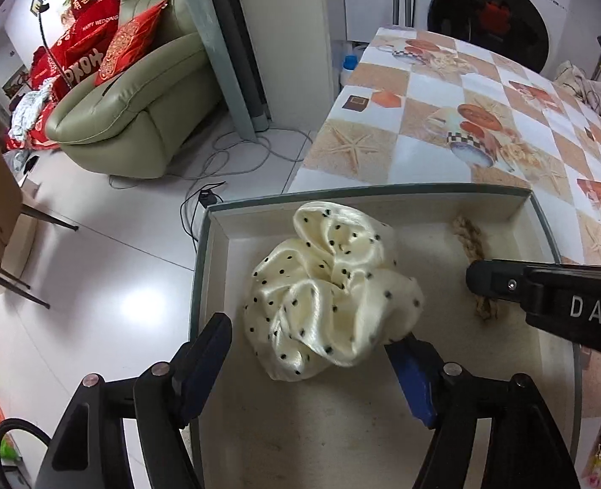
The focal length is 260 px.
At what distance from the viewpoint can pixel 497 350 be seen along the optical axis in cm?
11.3

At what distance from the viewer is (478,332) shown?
0.395ft

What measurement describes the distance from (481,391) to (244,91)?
99.9cm

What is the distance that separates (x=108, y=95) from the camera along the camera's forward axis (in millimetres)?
524

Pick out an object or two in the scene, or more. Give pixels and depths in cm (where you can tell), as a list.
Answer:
- green sofa (135,98): 51.3 cm
- bracelet (469,234)
- shallow grey-green box (207,255): 13.3 cm

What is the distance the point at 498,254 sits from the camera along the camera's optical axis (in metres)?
0.139

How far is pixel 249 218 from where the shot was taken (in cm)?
14.7

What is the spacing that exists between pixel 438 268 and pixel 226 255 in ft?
0.429

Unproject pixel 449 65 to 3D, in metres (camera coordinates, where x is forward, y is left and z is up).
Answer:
(0.247, -0.199, 0.243)

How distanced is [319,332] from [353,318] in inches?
0.50

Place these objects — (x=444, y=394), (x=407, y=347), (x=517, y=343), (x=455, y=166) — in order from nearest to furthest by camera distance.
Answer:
(x=444, y=394) < (x=407, y=347) < (x=517, y=343) < (x=455, y=166)

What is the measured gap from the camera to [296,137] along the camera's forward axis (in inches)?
39.43

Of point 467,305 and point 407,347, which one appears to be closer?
point 407,347

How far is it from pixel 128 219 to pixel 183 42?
746mm

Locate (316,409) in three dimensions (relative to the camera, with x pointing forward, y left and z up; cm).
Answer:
(11.5, -0.8, -8.5)

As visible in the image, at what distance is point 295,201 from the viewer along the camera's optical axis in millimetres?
136

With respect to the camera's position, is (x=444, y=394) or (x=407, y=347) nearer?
(x=444, y=394)

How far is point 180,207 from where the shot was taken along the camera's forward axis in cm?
92.7
